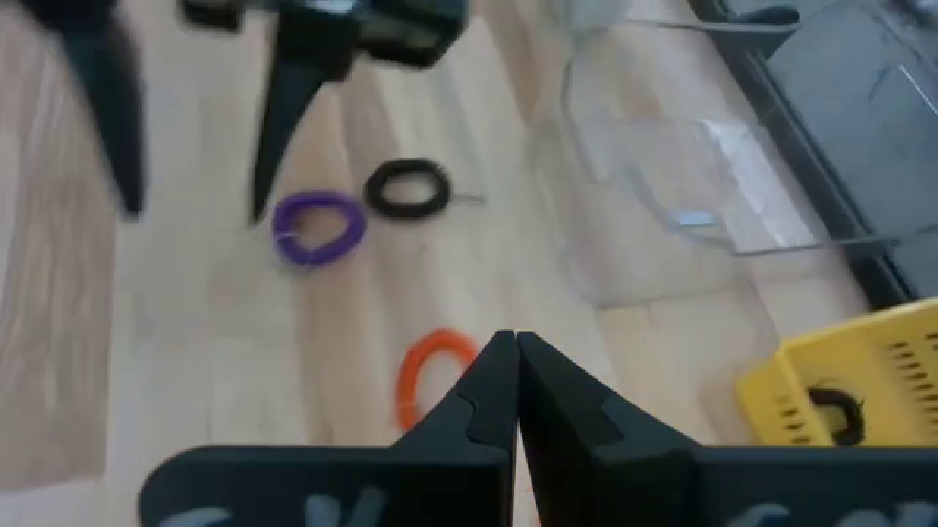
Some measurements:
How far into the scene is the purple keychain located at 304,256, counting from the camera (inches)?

10.5

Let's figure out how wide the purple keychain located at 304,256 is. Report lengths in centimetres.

5.2

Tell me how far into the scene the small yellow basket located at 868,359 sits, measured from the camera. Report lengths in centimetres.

32.2

